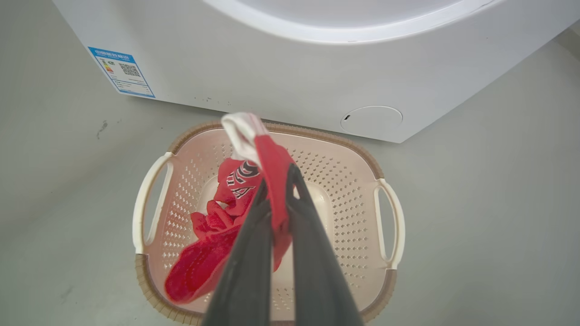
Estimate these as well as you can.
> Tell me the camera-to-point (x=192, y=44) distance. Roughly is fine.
About 32 cm from the camera.
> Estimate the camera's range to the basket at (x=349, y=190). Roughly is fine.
Somewhere near 38 cm.
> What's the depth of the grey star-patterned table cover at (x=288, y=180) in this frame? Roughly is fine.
I can't find the grey star-patterned table cover in this picture.
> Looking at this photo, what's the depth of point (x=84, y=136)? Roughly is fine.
The camera is 43 cm from point (x=84, y=136).
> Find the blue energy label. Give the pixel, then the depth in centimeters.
(x=121, y=71), 38 cm
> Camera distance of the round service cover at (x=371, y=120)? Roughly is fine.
44 cm or so.
